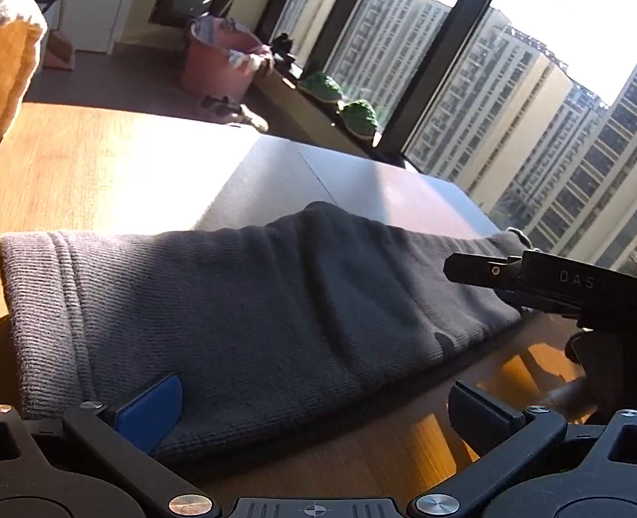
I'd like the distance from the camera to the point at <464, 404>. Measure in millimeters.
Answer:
It's 120 millimeters away.
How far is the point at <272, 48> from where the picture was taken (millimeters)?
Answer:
About 2233 millimeters.
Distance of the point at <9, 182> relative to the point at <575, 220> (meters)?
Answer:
Just about 1.343 meters.
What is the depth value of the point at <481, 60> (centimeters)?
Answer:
126.0 centimeters, roughly.
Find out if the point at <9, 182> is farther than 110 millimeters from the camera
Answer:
yes
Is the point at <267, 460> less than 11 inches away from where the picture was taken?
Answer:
yes
